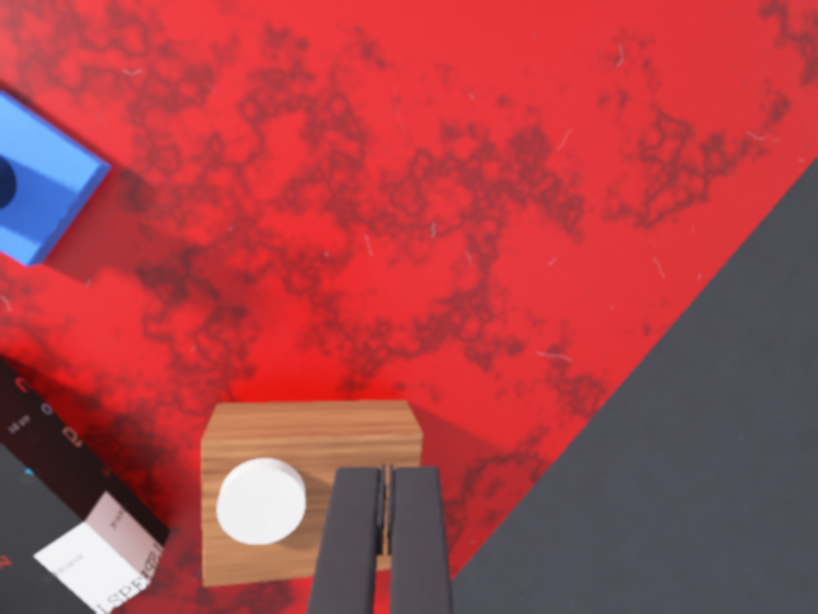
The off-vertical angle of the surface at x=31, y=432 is 0°.
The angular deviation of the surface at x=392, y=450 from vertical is 90°.
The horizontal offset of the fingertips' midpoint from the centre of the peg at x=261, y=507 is 45 millimeters.
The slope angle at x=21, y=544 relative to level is 0°.
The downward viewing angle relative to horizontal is 73°.
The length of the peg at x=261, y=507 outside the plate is 6 millimeters.
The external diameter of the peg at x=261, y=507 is 27 millimeters.
